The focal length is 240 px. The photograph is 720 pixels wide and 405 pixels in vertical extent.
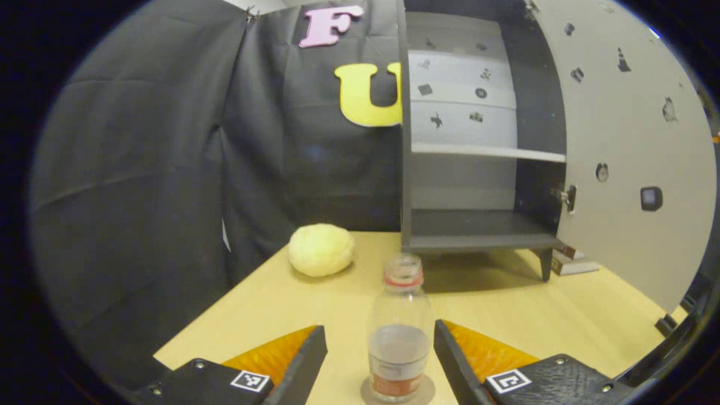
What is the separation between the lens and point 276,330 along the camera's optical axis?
15.29 inches

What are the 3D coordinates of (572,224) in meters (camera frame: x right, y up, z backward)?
(0.442, -0.046, -0.348)

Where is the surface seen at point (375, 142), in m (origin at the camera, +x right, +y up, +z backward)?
(0.056, 0.250, -0.841)

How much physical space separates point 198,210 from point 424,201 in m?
0.847

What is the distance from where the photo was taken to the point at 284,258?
0.727 meters

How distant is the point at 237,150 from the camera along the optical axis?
912 millimetres

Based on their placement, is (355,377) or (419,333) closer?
(419,333)

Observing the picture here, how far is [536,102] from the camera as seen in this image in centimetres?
47.1

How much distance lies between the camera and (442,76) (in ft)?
2.082

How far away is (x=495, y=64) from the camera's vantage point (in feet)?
1.922

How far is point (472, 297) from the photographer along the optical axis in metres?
0.453

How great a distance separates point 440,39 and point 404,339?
0.926m

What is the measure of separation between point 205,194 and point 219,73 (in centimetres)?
62.4

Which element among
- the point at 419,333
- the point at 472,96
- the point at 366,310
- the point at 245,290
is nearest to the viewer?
the point at 419,333

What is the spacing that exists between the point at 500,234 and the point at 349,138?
0.626 metres

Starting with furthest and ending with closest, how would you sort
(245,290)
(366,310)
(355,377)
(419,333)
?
(245,290)
(366,310)
(355,377)
(419,333)

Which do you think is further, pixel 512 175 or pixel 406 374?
pixel 512 175

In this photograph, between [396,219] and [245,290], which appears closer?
[245,290]

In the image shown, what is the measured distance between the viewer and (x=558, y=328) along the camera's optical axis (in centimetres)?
27.9

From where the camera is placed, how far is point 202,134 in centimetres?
78.3

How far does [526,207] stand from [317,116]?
0.823 meters

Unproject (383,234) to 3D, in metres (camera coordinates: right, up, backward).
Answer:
(0.089, -0.140, -0.902)

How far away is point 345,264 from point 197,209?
0.649 meters
